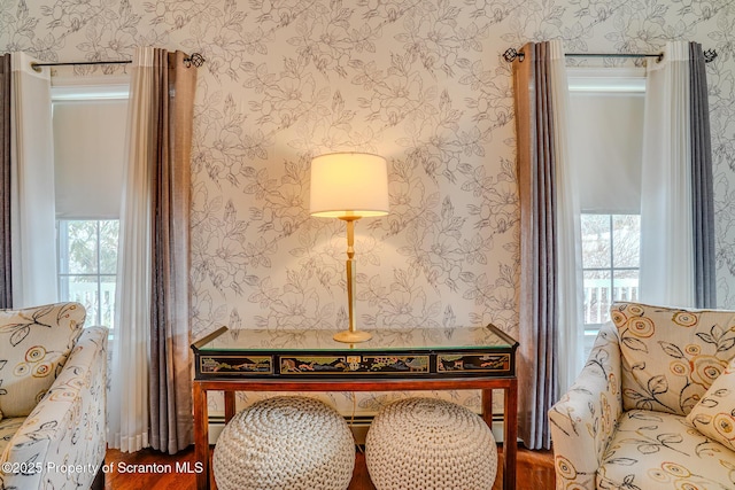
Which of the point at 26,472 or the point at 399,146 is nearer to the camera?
the point at 26,472

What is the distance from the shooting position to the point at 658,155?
188cm

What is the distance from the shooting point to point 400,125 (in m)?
1.92

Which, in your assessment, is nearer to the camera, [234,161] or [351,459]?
[351,459]

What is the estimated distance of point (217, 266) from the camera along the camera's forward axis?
1941 mm

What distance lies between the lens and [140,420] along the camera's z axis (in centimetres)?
183

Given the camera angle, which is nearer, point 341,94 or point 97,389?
point 97,389

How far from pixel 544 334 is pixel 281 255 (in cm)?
143

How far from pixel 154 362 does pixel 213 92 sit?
57.5 inches

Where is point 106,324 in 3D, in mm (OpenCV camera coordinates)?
(-1585, 481, 2139)

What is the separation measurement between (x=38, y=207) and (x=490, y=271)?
248cm

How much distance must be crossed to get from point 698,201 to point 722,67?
81 cm

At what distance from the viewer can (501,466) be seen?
1.73 meters

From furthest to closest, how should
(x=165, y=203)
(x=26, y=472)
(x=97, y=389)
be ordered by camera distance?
(x=165, y=203), (x=97, y=389), (x=26, y=472)

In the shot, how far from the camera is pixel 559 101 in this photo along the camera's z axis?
1.83m

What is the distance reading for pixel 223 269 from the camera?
76.4 inches

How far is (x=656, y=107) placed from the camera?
6.22 ft

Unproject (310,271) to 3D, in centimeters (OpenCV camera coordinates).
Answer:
(-31, 15, 194)

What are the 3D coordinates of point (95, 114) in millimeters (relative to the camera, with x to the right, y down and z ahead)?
(-1553, -749, 2016)

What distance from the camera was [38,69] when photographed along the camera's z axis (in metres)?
1.92

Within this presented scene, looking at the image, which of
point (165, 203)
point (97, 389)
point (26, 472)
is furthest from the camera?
point (165, 203)

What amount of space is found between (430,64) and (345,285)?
50.8 inches

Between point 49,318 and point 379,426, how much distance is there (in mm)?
1438
